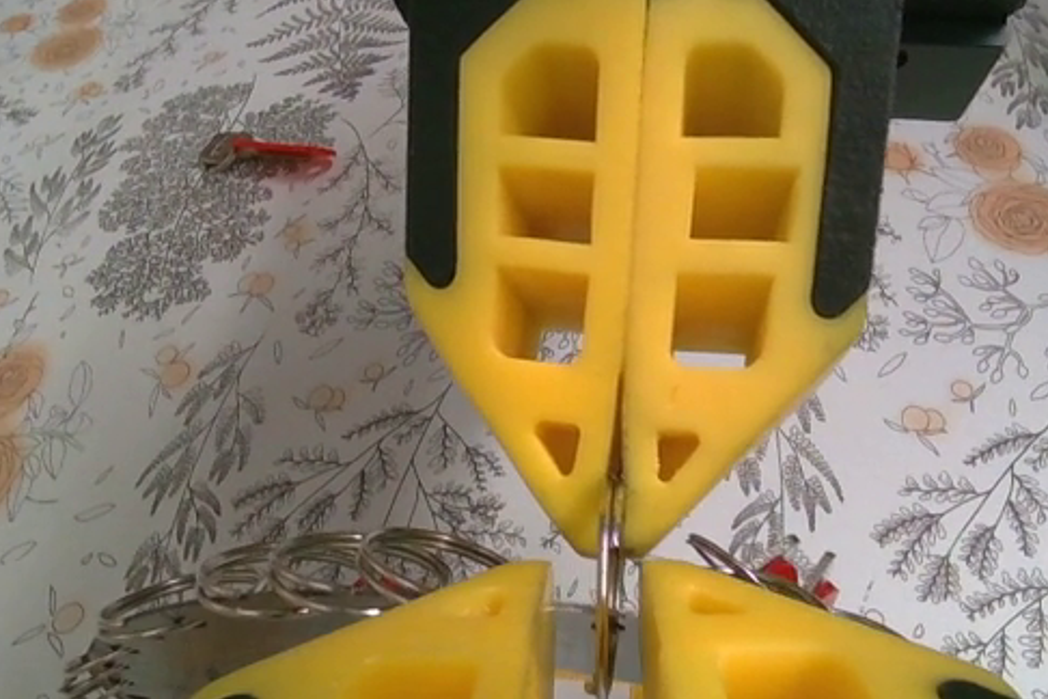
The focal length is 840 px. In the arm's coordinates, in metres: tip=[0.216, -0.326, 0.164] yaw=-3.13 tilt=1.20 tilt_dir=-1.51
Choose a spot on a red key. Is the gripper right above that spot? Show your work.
Red key: pixel (279, 149)
Going straight down, the gripper lands at: (597, 597)
Error right in the image ≈ -0.155 m
Error up in the image ≈ 0.265 m
Image right, in the arm's axes = (cos(yaw), sin(yaw)) = (cos(-3.13), sin(-3.13)) = (-1.000, -0.012)
Image up, in the arm's axes = (-sin(yaw), cos(yaw)) = (0.012, -1.000)
Move = error right × image right + error up × image up = -0.155 × (-1.000, -0.012) + 0.265 × (0.012, -1.000) = (0.158, -0.263) m
Goal = tip + move = (0.216, -0.326) + (0.158, -0.263) = (0.374, -0.589) m
Distance to move = √(0.158² + (-0.263)²) = 0.307 m
Lined up (within 0.02 m)? 0.307 ≥ 0.02, so no
